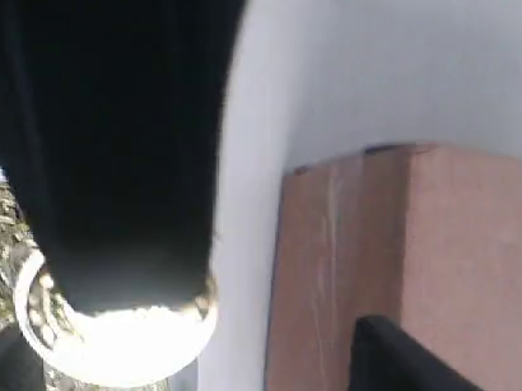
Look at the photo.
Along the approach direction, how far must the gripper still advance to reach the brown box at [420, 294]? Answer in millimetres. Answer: I'd say 106 mm.
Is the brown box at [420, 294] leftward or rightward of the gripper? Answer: The brown box at [420, 294]? right.
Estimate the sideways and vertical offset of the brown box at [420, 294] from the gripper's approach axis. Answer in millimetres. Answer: Move 86 mm right and 47 mm down.
